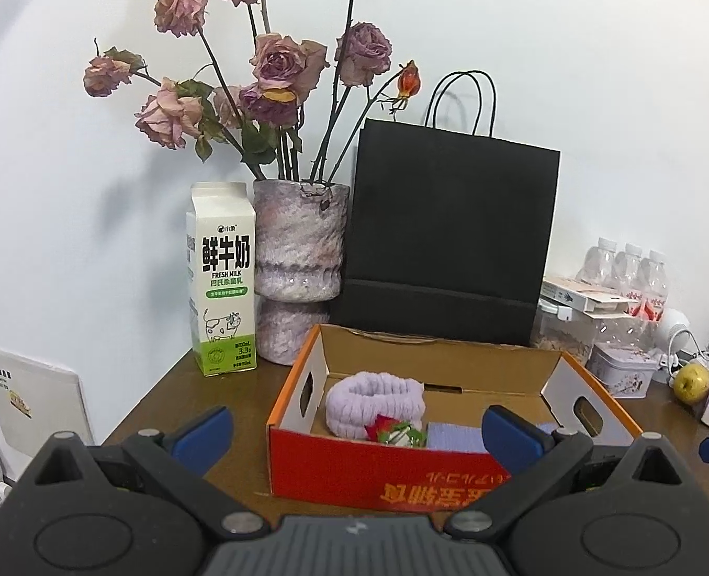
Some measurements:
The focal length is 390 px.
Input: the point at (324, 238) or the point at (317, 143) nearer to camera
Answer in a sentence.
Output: The point at (324, 238) is closer to the camera.
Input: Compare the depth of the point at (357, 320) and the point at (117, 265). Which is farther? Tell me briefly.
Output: The point at (117, 265), by depth.
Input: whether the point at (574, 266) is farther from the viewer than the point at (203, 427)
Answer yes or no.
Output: yes
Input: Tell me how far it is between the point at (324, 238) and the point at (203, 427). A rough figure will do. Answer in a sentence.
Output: I'd say 371 mm.
